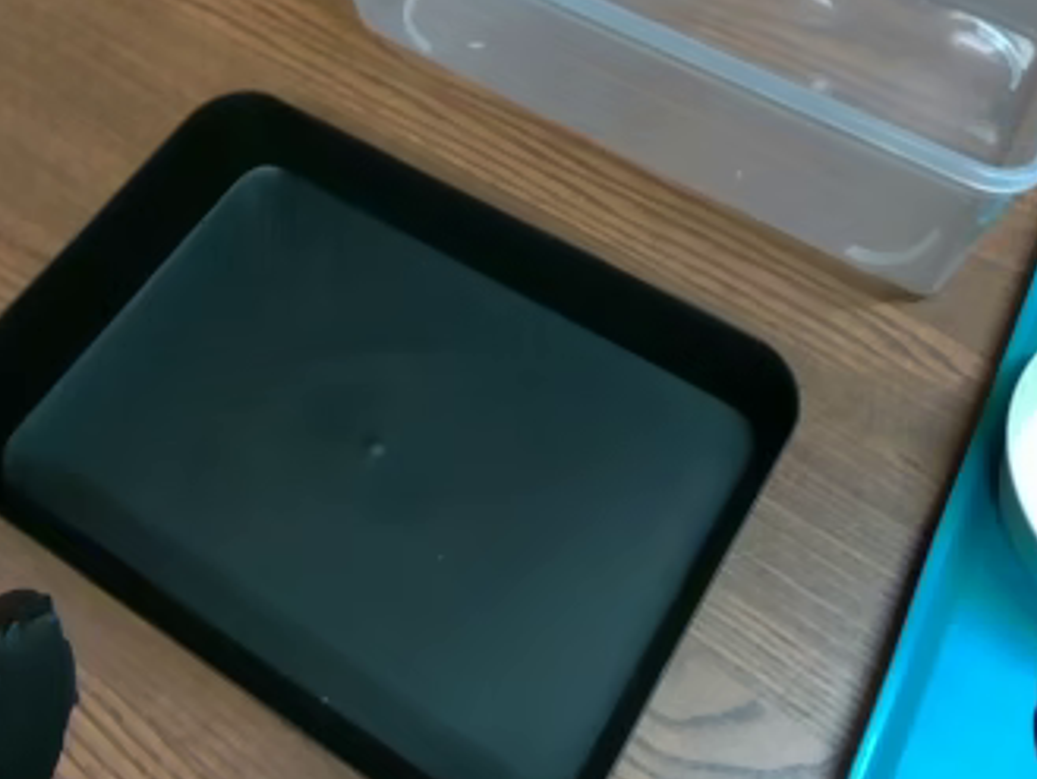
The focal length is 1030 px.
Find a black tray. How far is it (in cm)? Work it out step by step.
Position in the image: (389, 443)
Edge pixels: (40, 280), (679, 629)
Span in pixels = sqrt((679 - 40)**2 + (629 - 280)**2) = 728 px
Real span ~ 27.1 cm
Distance from the camera = focal length * real span / span in pixels = 1030 * 27.1 / 728 = 38.3 cm
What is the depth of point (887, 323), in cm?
40.8
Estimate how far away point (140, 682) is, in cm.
35.0
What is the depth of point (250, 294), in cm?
42.3
